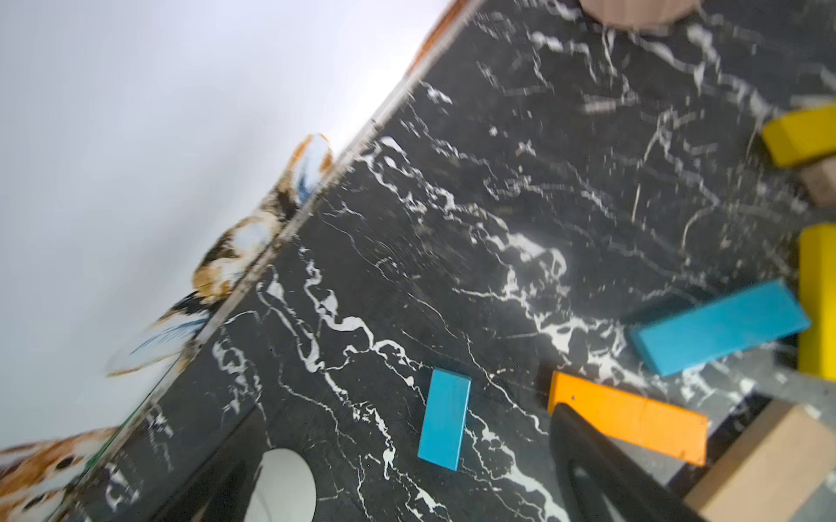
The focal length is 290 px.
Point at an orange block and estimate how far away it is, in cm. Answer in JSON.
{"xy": [651, 425], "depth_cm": 19.1}
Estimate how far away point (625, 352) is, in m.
0.212
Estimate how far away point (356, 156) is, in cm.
30.1
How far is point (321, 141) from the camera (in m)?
0.298
